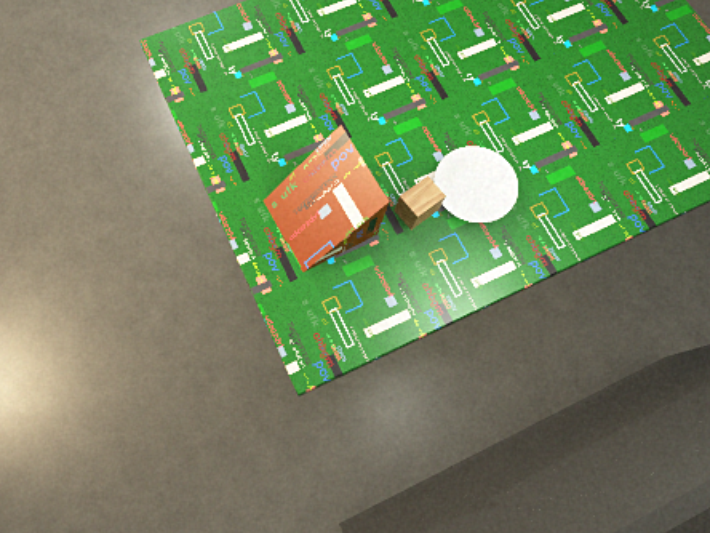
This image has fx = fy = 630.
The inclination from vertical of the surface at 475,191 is 90 degrees.
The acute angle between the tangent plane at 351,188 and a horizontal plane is 45 degrees.
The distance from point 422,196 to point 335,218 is 147 millimetres.
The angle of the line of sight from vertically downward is 18 degrees.
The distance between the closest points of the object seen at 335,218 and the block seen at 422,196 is 46 millimetres.
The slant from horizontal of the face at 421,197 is 0 degrees.
